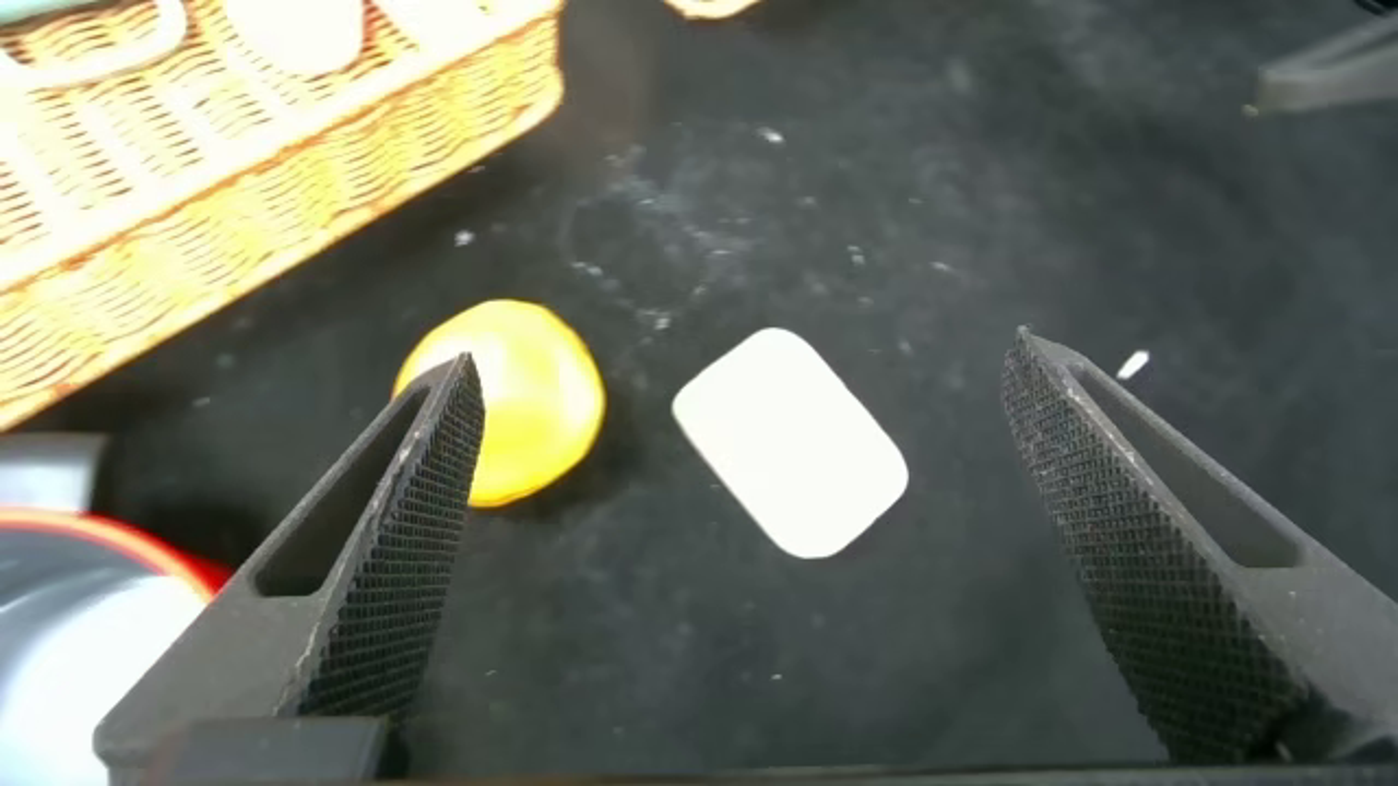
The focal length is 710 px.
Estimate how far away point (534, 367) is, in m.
0.237
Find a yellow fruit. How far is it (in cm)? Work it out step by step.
Location: (540, 380)
Edge pixels: (455, 318), (561, 475)
Apparent size = sqrt((561 - 455)^2 + (475 - 318)^2) = 189 px
Physical size ≈ 6.5 cm
Depth = focal length * physical size / apparent size = 710 * 6.5 / 189 = 24.4 cm
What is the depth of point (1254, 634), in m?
0.067
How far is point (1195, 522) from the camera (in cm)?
7.9
